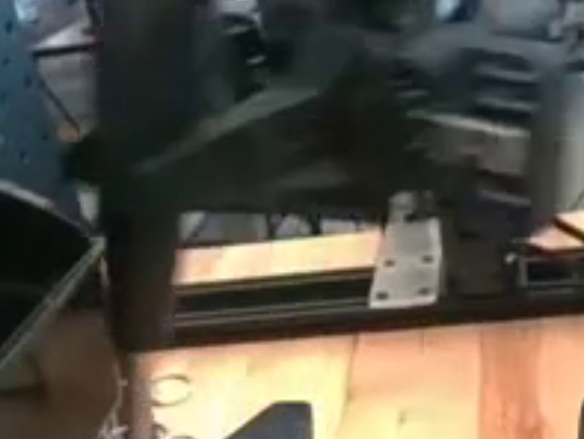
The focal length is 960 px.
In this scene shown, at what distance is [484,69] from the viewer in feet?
0.888

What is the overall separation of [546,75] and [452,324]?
46.6 centimetres

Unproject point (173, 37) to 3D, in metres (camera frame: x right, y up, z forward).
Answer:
(-0.031, 0.049, 0.267)

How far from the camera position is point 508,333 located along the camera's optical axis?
680 millimetres

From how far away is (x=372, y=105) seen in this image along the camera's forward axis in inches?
11.00

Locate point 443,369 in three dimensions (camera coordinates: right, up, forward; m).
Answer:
(0.105, -0.103, 0.652)

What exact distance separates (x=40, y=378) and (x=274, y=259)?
649 mm

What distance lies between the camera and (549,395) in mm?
600

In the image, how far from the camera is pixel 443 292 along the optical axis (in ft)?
2.336

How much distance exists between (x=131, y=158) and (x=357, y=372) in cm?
43.8

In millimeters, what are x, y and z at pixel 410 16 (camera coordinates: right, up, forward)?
(38, 63, 301)

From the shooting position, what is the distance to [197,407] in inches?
26.45

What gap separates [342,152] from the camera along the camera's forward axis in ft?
0.947

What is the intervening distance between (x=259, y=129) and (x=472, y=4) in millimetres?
105

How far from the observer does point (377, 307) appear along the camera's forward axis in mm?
717

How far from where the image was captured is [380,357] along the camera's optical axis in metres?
0.685
